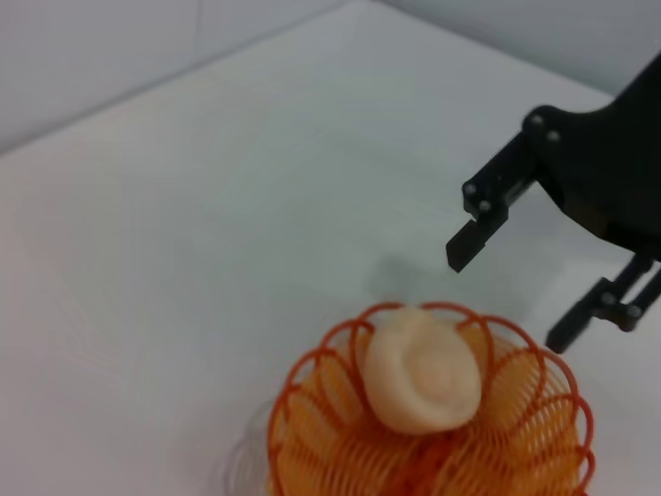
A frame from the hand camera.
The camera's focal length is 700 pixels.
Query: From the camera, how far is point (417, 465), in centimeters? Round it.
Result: The camera is 32cm from point (417, 465).
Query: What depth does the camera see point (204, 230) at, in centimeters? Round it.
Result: Estimated at 46cm.
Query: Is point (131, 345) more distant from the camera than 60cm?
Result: Nope
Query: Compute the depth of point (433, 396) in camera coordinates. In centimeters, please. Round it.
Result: I'd estimate 32cm.
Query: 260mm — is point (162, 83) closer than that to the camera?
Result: Nope
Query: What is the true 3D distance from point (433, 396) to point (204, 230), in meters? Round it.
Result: The distance is about 0.20m.
